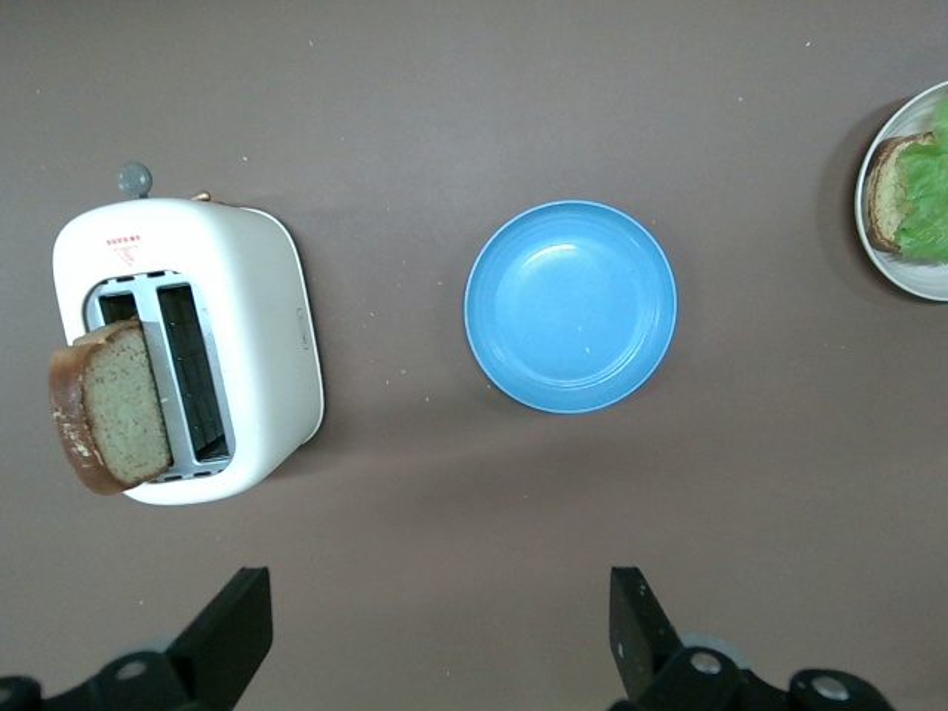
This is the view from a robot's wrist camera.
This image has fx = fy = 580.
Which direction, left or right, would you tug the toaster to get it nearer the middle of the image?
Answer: right
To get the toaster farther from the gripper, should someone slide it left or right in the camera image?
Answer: left
